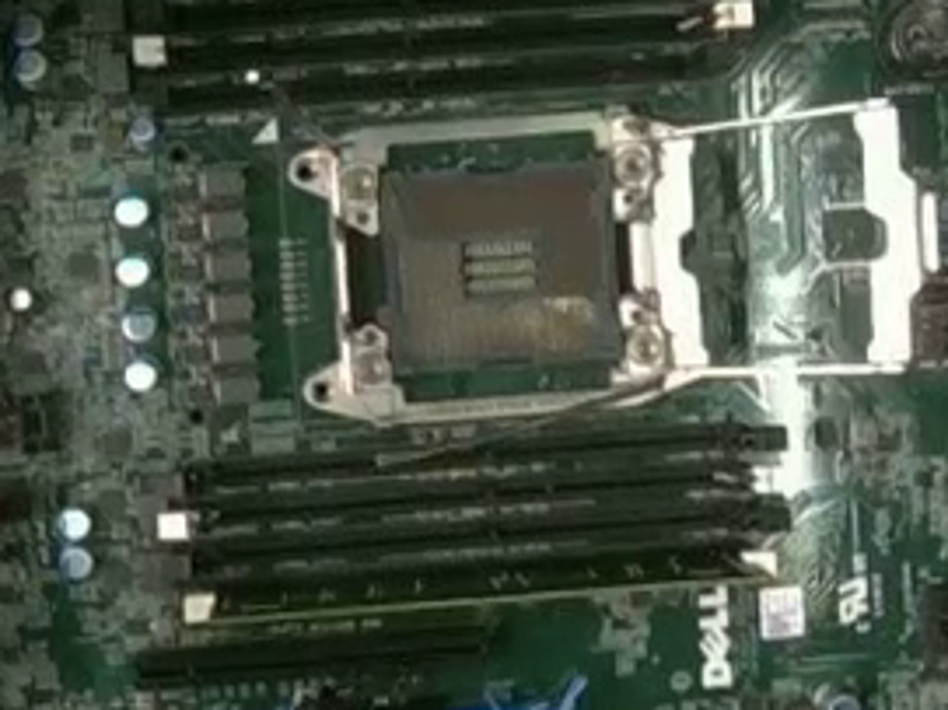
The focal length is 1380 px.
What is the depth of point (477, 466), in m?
0.352
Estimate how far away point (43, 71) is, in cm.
34.6
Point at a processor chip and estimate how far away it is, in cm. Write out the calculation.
Pixel: (494, 253)
Edges: (383, 272), (618, 262)
Size in the image = √((618 - 383)² + (272 - 262)²) = 235 px
Real size ≈ 5.9 cm
Distance from the camera = focal length × real size / size in the image = 1380 × 5.9 / 235 = 34.6 cm
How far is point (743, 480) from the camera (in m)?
0.352
